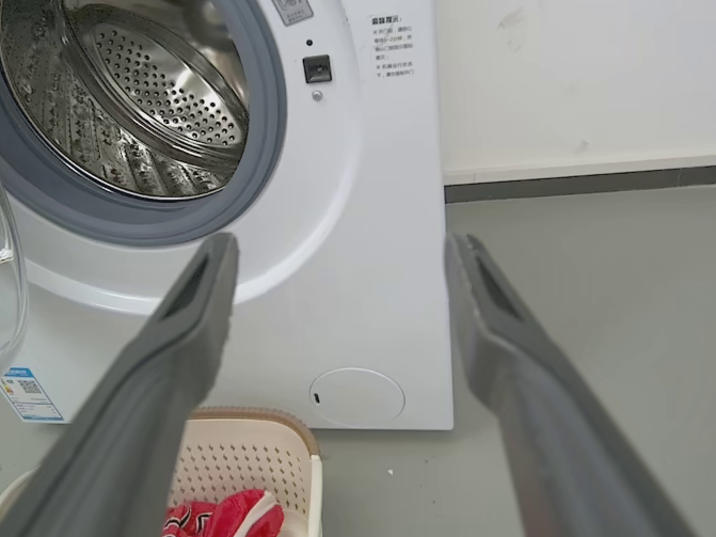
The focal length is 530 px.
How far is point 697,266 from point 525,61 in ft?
1.508

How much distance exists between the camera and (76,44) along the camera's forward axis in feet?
2.574

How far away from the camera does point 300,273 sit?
53.7cm

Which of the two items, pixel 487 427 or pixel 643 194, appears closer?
pixel 487 427

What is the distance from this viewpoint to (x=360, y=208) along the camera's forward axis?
485mm

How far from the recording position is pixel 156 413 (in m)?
0.077

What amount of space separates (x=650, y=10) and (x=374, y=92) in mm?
746

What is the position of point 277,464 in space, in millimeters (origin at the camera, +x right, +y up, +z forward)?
(-91, -219, 607)

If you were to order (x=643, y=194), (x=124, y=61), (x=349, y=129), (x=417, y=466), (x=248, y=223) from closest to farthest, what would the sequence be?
(x=349, y=129)
(x=248, y=223)
(x=417, y=466)
(x=124, y=61)
(x=643, y=194)

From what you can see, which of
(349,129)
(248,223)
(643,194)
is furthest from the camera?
(643,194)

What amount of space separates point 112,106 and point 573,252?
2.744 feet

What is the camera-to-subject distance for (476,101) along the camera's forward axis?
3.304ft

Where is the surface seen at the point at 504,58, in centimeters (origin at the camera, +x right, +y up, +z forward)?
(26.7, 38.7, 95.2)

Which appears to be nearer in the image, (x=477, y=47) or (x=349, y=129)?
(x=349, y=129)

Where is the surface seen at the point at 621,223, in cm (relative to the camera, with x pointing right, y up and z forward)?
(50.0, 8.7, 102.4)

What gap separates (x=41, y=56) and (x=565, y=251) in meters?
0.922

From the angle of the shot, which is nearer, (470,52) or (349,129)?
(349,129)

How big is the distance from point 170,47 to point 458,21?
1.648 ft

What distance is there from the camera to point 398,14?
14.94 inches

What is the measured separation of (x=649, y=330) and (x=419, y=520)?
44.9cm

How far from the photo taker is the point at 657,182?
1.084 meters

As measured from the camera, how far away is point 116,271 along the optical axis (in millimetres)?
581

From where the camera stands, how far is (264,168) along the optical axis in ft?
1.596
